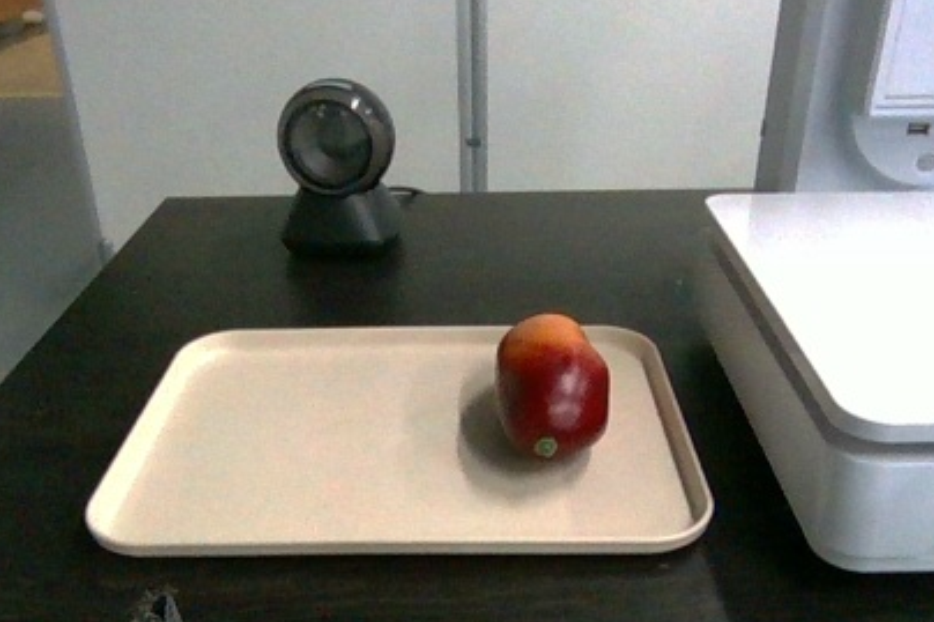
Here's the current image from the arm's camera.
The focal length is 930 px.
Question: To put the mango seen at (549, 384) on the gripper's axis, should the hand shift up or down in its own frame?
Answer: Move the gripper down.

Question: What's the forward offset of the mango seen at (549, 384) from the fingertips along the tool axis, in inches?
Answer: Estimated 13.1 in.

